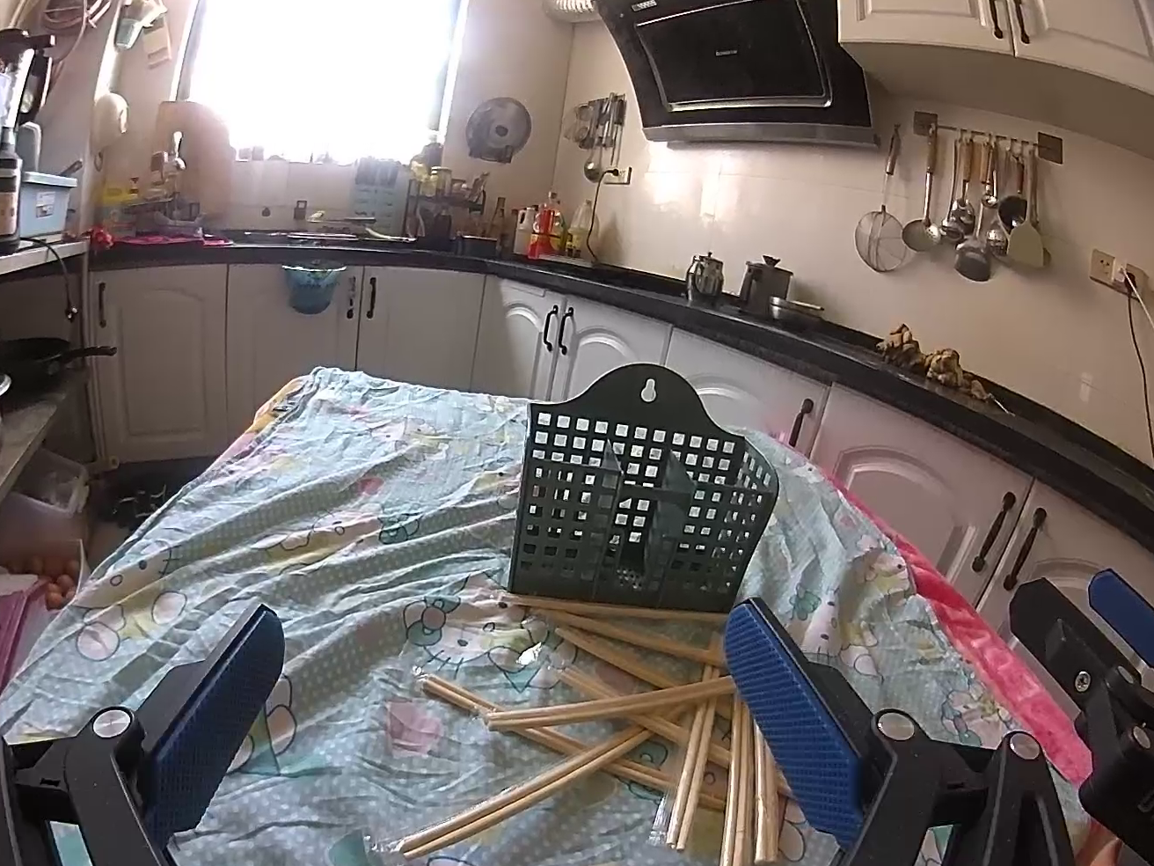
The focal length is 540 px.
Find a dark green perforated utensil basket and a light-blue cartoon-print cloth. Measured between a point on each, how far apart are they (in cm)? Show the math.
Dark green perforated utensil basket: at (646, 506), depth: about 35.3 cm
Light-blue cartoon-print cloth: at (367, 510), depth: about 45.7 cm
Gap in the image plane: about 21.1 cm
Depth gap = 45.7 - 35.3 = 10.4 cm
Total distance = sqrt(gap in the image plane^2 + depth gap^2) = sqrt(21.1^2 + 10.4^2) = 23.5 cm
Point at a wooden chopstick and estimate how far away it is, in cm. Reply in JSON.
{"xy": [670, 697], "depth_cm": 27.4}
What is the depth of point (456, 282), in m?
1.670
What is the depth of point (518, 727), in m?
0.262
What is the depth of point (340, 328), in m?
1.553
